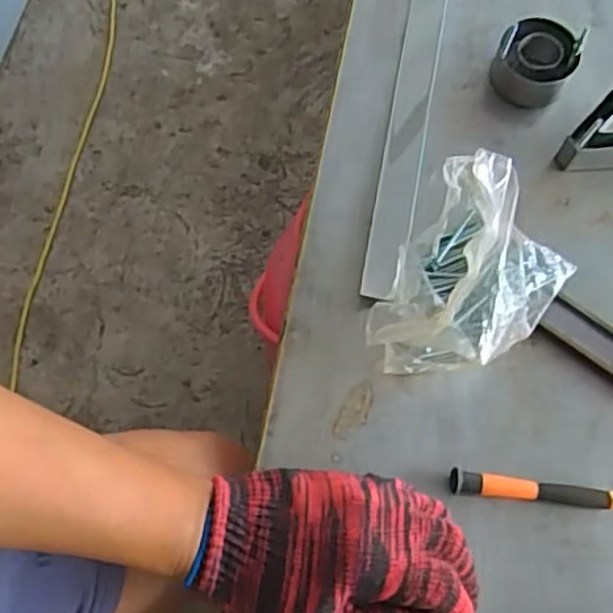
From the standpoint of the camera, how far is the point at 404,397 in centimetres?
46.4

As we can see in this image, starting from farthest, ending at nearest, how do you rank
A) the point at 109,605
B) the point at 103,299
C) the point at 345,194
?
the point at 103,299 > the point at 345,194 > the point at 109,605

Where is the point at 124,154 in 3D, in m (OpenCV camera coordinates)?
(-0.336, -0.280, 1.388)

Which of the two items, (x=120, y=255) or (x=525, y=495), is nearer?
(x=525, y=495)

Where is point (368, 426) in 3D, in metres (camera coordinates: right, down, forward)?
(0.038, 0.073, 0.455)

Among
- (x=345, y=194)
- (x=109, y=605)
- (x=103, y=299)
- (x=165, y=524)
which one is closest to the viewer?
(x=165, y=524)

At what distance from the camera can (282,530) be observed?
37.6 centimetres

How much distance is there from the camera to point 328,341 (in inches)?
18.67

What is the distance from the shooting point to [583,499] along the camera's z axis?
17.13 inches

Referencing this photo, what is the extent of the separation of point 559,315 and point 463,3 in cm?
25.8

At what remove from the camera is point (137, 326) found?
1.274 m

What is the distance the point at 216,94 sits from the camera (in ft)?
4.703

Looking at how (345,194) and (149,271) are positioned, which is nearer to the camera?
(345,194)

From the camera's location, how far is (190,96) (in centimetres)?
141.4

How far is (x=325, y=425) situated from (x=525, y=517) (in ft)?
0.421

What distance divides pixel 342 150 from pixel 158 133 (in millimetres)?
937

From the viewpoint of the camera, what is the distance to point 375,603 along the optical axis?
14.64 inches

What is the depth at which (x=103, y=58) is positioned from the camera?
144.6 centimetres

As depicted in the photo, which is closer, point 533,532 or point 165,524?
point 165,524

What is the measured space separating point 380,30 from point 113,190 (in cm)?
90.2

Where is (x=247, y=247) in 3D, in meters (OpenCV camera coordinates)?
(-0.104, -0.103, 1.326)

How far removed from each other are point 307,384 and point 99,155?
104.6cm

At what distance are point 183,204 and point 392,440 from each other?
982 mm
